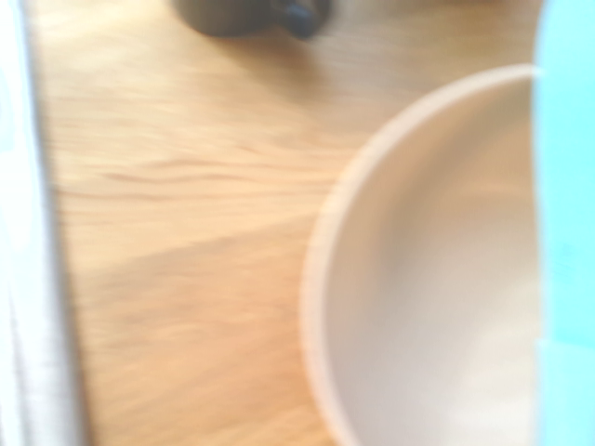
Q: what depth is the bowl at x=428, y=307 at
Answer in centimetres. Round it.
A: around 28 centimetres
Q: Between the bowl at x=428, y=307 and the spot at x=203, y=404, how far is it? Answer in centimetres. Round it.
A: around 12 centimetres
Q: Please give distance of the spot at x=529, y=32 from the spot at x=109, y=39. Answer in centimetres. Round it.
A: around 23 centimetres
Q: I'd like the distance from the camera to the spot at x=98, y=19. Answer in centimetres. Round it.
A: around 31 centimetres
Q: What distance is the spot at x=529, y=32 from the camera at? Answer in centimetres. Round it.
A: around 32 centimetres
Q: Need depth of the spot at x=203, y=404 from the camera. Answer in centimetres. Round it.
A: around 29 centimetres
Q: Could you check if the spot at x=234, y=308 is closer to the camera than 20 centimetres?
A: no
